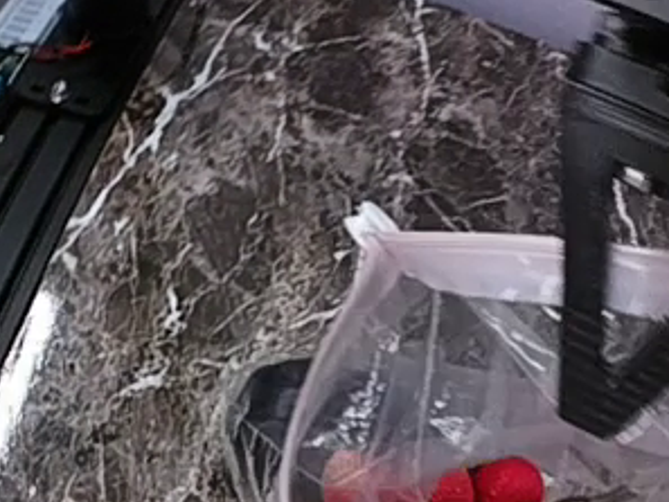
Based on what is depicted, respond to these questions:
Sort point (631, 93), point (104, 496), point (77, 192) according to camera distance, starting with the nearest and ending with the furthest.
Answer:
point (631, 93) < point (104, 496) < point (77, 192)

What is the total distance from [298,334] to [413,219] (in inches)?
5.00

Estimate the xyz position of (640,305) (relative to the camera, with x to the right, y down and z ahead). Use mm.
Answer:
(71, 12, 168)

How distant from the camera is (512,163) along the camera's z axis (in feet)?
1.949

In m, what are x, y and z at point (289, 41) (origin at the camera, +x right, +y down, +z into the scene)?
(-0.035, -0.169, 0.608)

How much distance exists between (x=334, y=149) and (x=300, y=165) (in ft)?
0.102

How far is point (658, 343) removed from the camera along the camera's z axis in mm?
163

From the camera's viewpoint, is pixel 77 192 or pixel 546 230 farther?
pixel 546 230

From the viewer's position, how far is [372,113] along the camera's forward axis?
0.584 m

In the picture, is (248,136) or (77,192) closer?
(77,192)

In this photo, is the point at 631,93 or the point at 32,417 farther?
the point at 32,417

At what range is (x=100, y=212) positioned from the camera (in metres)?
0.476

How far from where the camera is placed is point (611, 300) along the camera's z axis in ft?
0.555

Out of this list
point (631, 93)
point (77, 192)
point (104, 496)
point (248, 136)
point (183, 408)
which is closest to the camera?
point (631, 93)

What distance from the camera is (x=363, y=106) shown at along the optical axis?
0.585 m

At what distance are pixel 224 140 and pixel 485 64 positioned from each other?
0.843ft

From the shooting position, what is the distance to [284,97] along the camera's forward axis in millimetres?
571

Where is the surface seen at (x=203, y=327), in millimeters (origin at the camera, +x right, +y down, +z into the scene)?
(-77, 45, 451)

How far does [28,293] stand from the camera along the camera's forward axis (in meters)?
0.433

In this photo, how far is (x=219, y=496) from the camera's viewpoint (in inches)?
15.63

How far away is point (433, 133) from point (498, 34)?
0.164 meters

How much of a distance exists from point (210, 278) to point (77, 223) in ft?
0.302

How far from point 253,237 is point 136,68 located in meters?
0.169
